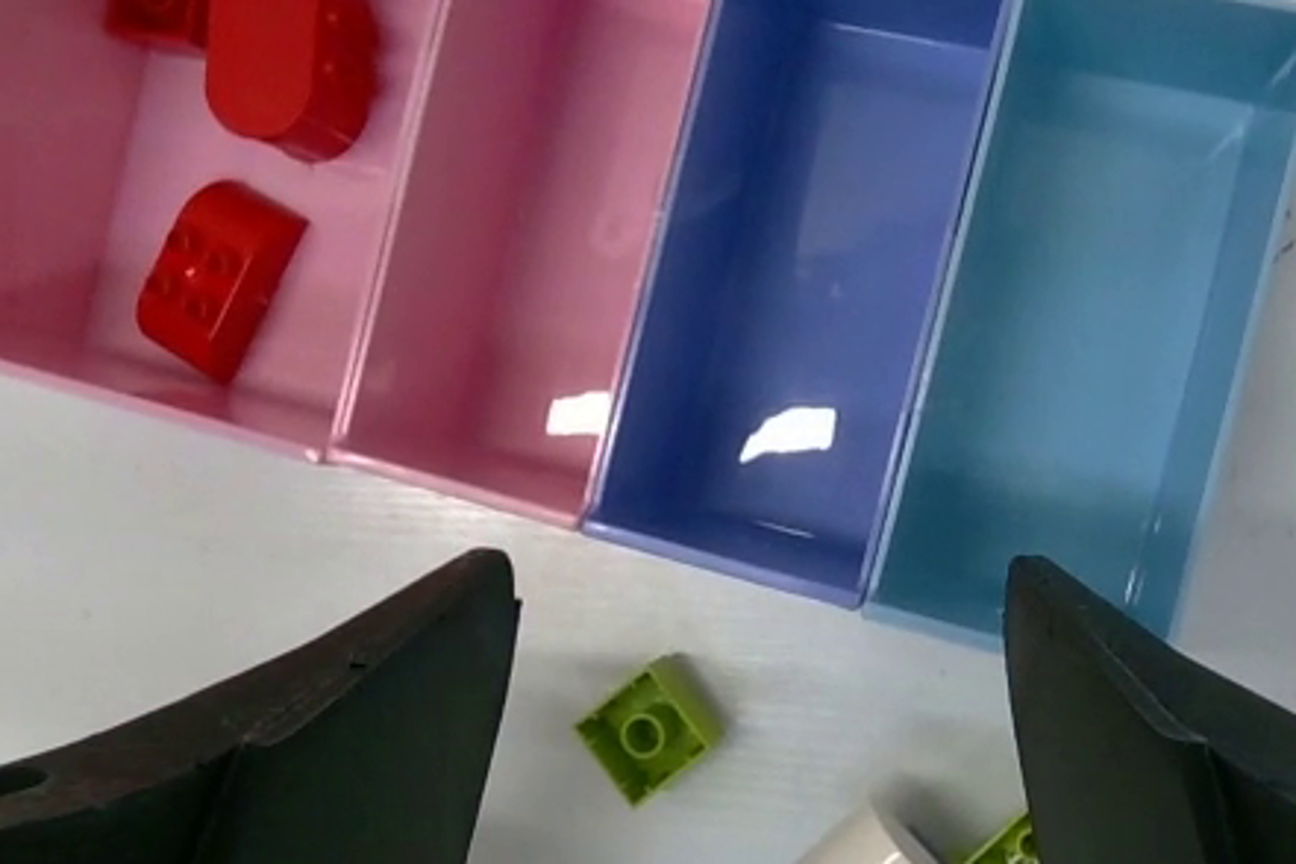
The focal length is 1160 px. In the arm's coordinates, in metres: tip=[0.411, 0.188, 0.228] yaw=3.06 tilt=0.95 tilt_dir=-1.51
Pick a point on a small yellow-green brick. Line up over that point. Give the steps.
Small yellow-green brick: at (650, 724)
Where the gripper would land: (890, 543)
Gap right in the image: about -0.082 m
Gap up in the image: about -0.058 m
Image right, in the arm's axes = (cos(yaw), sin(yaw)) = (cos(3.06), sin(3.06)) = (-0.997, 0.082)
Image up, in the arm's axes = (-sin(yaw), cos(yaw)) = (-0.082, -0.997)
Move = gap right * image right + gap up * image up = -0.082 * (-0.997, 0.082) + (-0.058) * (-0.082, -0.997) = (0.087, 0.051) m
Goal = tip + move = (0.411, 0.188) + (0.087, 0.051) = (0.498, 0.239) m
Distance to move = sqrt(0.087^2 + 0.051^2) = 0.101 m
Lined up before moving (within 0.02 m)? 0.101 >= 0.02, so no
